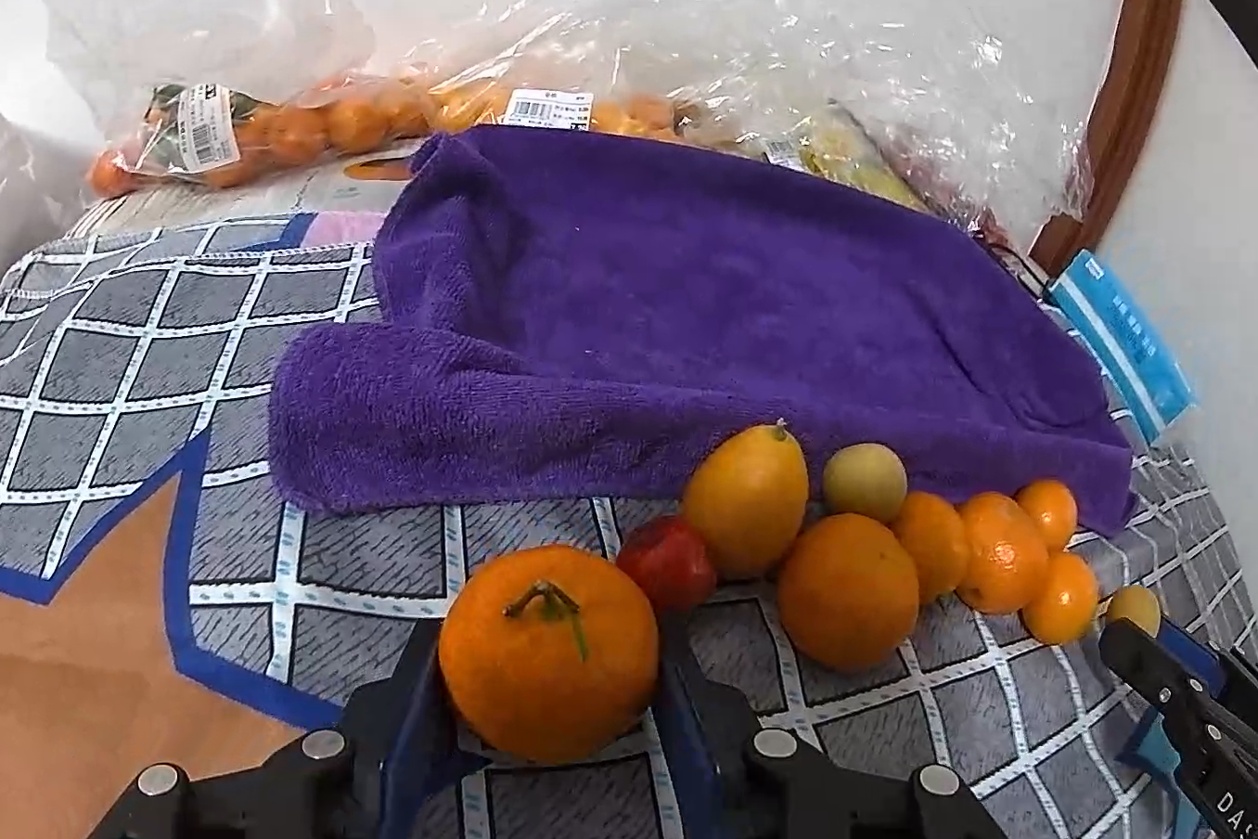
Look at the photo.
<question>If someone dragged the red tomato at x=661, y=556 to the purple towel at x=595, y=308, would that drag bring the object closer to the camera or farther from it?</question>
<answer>farther</answer>
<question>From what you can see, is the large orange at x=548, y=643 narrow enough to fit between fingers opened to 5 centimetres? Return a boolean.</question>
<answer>true</answer>
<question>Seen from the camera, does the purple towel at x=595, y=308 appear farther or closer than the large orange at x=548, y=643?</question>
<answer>farther</answer>
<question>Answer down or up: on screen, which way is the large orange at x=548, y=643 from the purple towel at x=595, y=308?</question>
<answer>down</answer>
